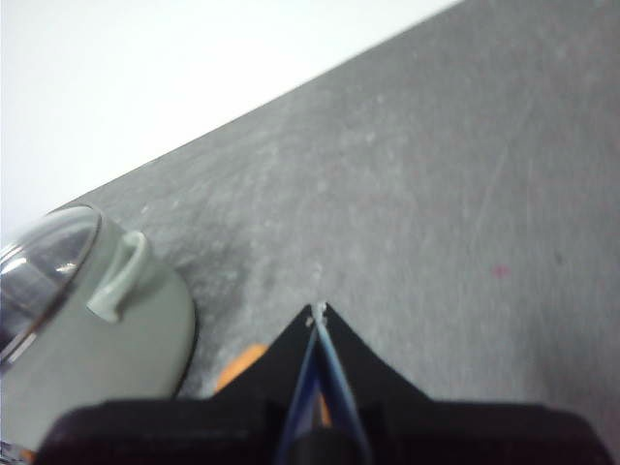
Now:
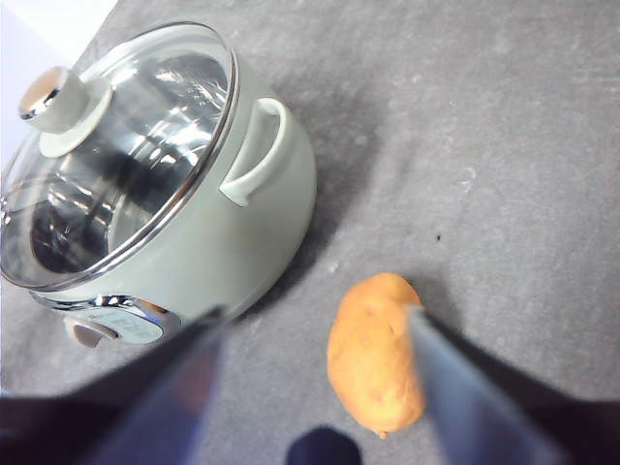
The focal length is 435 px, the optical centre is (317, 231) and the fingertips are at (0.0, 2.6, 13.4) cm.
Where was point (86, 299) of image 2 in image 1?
out of view
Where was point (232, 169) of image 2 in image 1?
[99, 289]
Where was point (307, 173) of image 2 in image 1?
[182, 302]
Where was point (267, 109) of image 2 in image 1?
[130, 242]
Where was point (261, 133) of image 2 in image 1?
[125, 260]
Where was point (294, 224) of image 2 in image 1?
[174, 351]
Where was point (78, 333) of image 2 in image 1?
out of view
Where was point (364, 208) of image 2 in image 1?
[240, 323]
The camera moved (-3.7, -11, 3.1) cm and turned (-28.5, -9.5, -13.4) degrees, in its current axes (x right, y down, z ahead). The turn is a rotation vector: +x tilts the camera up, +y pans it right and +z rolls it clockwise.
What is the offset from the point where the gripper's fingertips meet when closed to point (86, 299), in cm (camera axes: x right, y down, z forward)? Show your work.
In image 1: out of view, so can't triangulate
Depth by eye: about 28.8 cm
Right of the camera: about -15.1 cm
Down from the camera: about 4.5 cm
Offset = (right, down, depth) - fingertips = (-15.1, 4.5, 28.8) - (0.0, 2.6, 13.4) = (-15.1, 1.9, 15.4) cm
Is that point where the fingertips would close? no
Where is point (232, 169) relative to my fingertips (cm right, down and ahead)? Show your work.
In image 1: (99, 289)
Lens distortion: small
Corrected for the turn = (99, 289) rotated by (28.5, 9.5, 13.4) degrees = (188, 23)
Disparity in y = 23 - 169 = -146 px
Pixels from centre = 23 - 231 = -208 px
Depth = (focal length * move down - pixels from centre * move ahead) / disparity = (435 * (-11) - (-208) * 3.1) / (-146) = (-4785 - (-644.8)) / (-146) = -4140.2 / (-146) = 28.4 cm
Right of the camera = (x - centre x) * depth / focal length = (232 - 317) * 28.4 / 435 = -5.5 cm
Down from the camera = (y - centre y) * depth / focal length = (169 - 231) * 28.4 / 435 = -4.0 cm
Offset = (right, down, depth) - fingertips = (-5.5, -4.0, 28.4) - (0.0, 2.6, 13.4) = (-5.5, -6.6, 15.0) cm
Is that point where the fingertips would close? no
